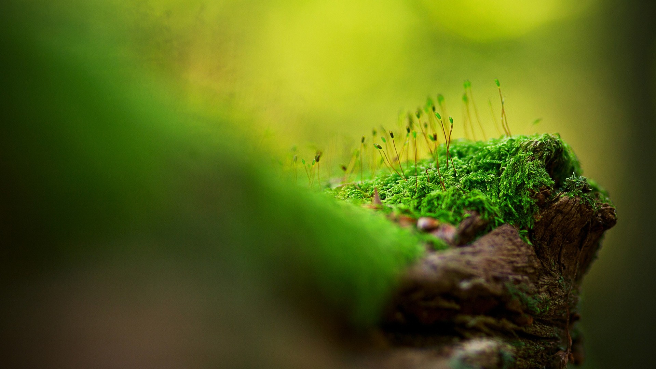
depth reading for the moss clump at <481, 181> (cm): 23.1
